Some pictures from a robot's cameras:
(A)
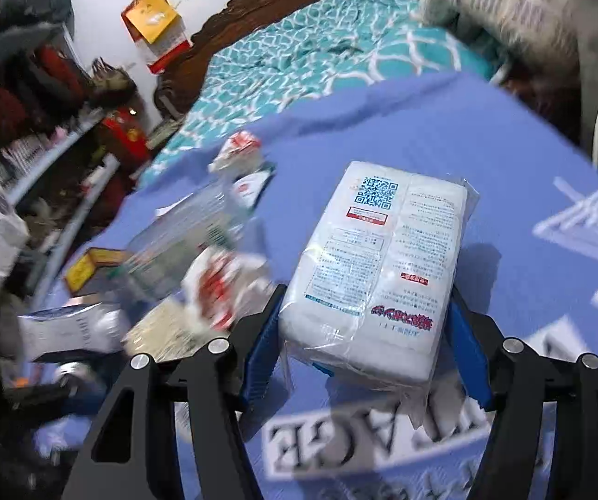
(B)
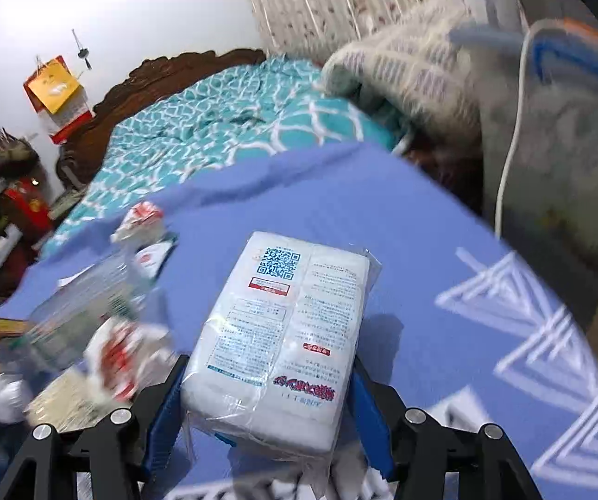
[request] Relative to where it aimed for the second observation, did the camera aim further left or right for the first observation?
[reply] left
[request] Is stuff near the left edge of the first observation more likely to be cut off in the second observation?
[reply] yes
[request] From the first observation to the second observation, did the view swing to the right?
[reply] yes
